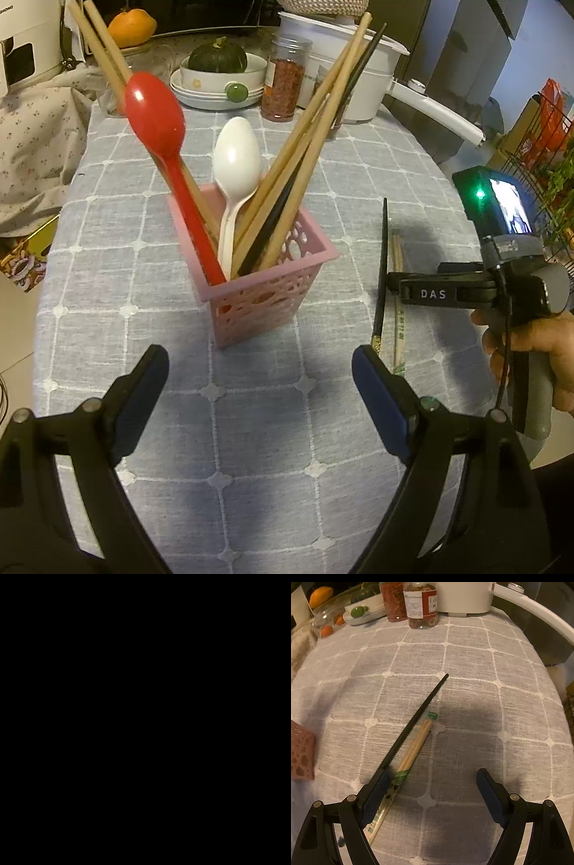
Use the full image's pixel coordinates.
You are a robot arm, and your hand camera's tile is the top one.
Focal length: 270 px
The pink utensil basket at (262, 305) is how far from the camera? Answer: 0.166 meters.
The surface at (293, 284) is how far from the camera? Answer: 0.158 meters.
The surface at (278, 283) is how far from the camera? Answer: 0.149 meters.
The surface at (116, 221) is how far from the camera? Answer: 0.236 meters.
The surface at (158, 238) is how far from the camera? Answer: 0.238 meters.
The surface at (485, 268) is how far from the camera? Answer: 0.160 meters.
